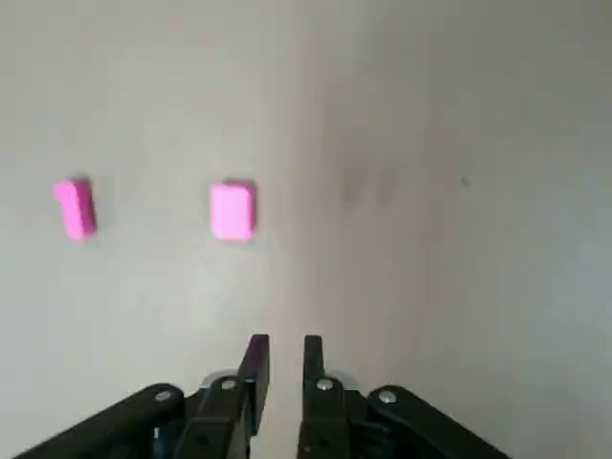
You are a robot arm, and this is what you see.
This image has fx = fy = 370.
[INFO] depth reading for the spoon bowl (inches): Not in the image
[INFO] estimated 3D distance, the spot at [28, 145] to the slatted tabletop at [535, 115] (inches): No slatted tabletop visible
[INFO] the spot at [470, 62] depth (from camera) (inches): 8.5
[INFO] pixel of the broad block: [231, 211]
